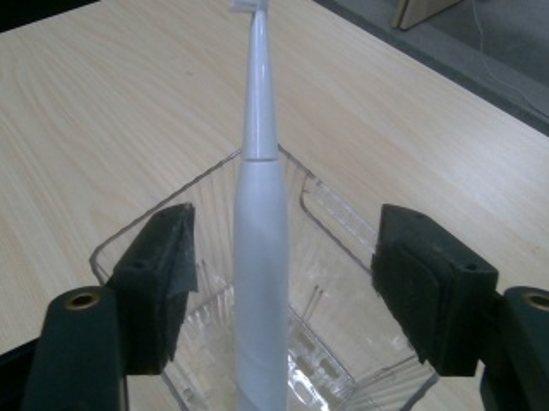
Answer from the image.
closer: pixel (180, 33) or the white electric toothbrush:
white electric toothbrush
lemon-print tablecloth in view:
false
